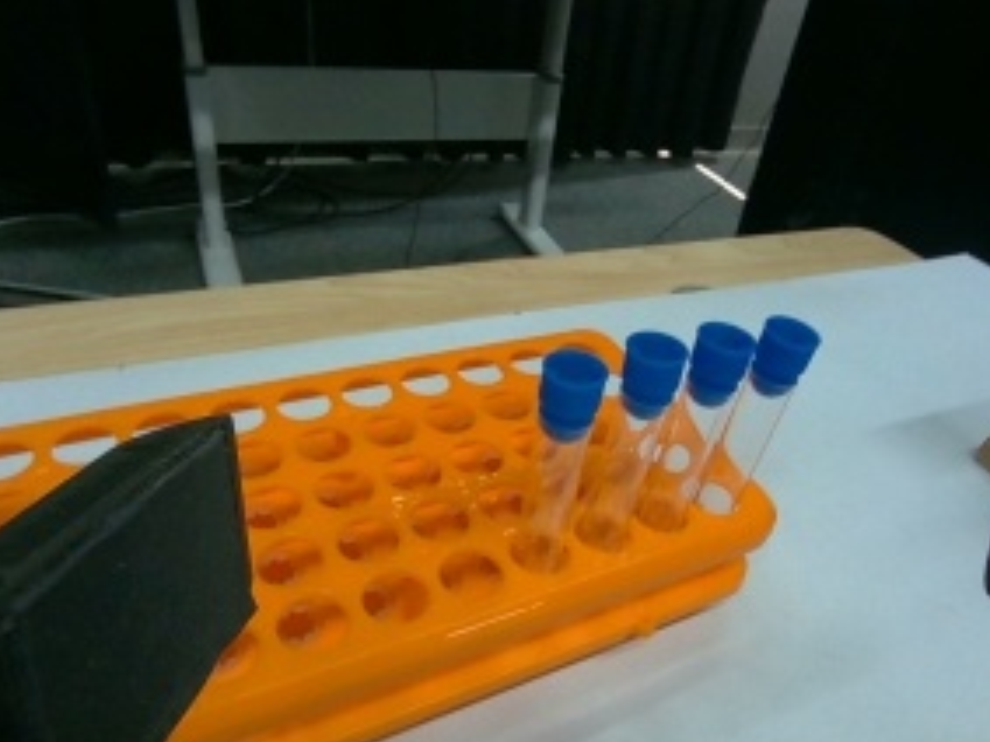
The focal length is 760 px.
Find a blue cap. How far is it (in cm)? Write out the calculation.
Position in the image: (575, 372)
Edges: (573, 351), (573, 439)
Size in the image = 439 - 351 = 88 px
Physical size: about 2.2 cm
Distance from the camera = focal length * physical size / size in the image = 760 * 2.2 / 88 = 19.0 cm
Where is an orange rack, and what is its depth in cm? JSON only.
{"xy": [404, 624], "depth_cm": 20.1}
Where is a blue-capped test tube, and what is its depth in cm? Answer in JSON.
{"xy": [655, 355], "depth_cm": 19.5}
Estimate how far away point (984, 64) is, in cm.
116.0
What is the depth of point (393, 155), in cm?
219.1
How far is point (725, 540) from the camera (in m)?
0.25
